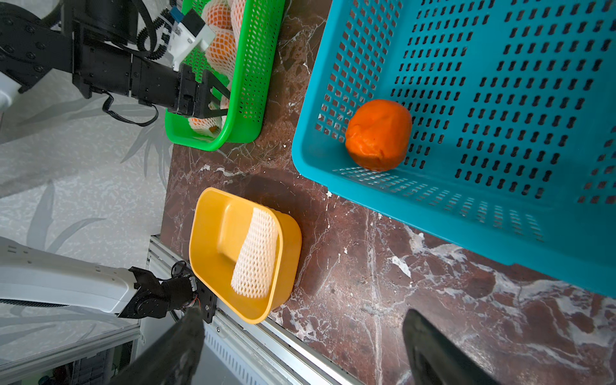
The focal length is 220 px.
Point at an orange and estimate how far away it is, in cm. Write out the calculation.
Pixel: (379, 129)
Opposite edges: (347, 127), (408, 142)
Apparent size = sqrt((408 - 347)^2 + (142 - 127)^2) = 63 px
Actual size: about 6.5 cm
Distance = focal length * actual size / apparent size = 220 * 6.5 / 63 = 22.7 cm
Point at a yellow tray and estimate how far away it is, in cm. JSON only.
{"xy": [223, 211], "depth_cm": 46.7}
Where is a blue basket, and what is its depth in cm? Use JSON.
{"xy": [499, 74], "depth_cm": 21.9}
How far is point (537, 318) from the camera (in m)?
0.193
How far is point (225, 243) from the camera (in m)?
0.474
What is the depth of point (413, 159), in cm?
26.2
